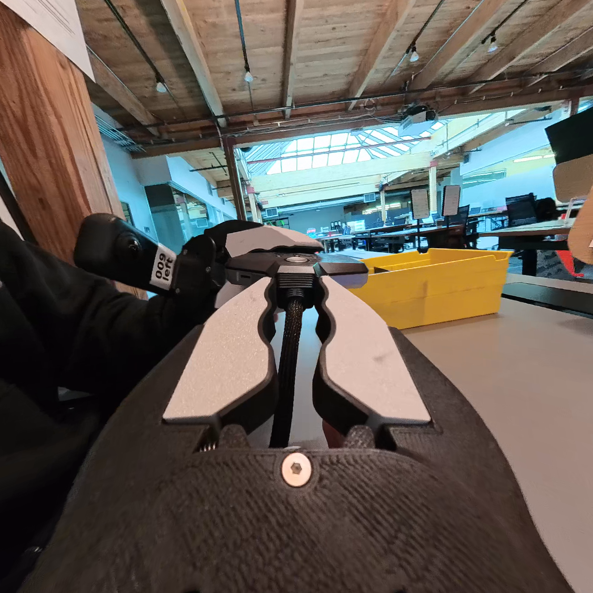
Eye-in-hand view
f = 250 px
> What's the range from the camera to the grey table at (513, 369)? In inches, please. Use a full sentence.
From the viewpoint of this photo, the grey table at (513, 369) is 10.7 in away.
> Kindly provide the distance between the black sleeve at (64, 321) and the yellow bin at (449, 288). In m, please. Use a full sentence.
The actual distance between the black sleeve at (64, 321) and the yellow bin at (449, 288) is close to 0.564 m.
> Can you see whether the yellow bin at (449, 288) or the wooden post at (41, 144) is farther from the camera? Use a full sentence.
Comparing how far the yellow bin at (449, 288) and the wooden post at (41, 144) are from the camera, the farther is the wooden post.
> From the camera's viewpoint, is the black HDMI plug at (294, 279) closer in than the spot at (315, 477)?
No.
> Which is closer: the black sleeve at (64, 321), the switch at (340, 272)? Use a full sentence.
The nearer to the camera, of the black sleeve at (64, 321) and the switch at (340, 272), is the switch.
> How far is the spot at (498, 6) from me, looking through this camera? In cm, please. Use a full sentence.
The camera is separated from the spot at (498, 6) by 296.4 cm.
